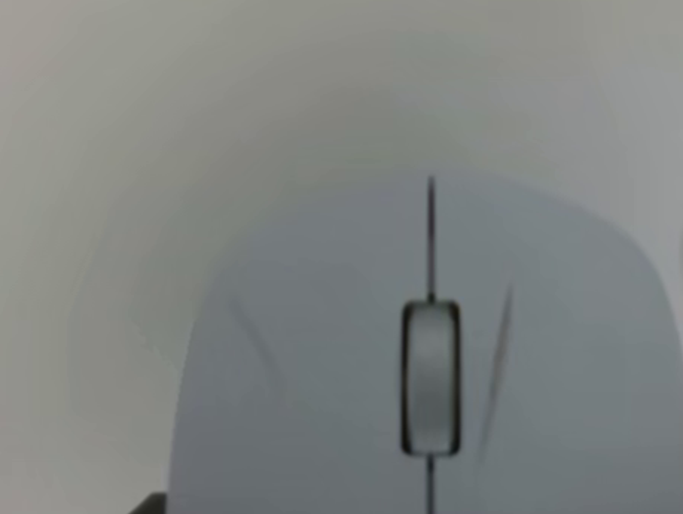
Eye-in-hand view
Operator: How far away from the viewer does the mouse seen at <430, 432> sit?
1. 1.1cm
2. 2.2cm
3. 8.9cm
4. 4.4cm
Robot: 3.
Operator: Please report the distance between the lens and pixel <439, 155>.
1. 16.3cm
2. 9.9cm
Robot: 1.
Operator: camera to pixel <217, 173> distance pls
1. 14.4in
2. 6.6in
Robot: 2.
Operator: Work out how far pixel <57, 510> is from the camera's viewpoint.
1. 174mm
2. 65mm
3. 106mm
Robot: 1.
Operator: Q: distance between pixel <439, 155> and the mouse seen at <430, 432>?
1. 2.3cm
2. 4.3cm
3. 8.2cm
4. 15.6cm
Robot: 3.
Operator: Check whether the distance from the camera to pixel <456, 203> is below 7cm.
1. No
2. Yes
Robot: 1.
